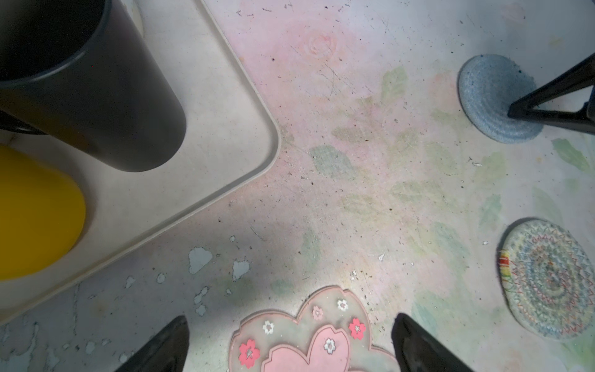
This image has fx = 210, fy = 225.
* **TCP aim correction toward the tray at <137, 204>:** left 126 mm, up 8 mm
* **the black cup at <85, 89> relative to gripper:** left 97 mm, up 89 mm, forward 53 mm
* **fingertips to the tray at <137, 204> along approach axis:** 97 mm
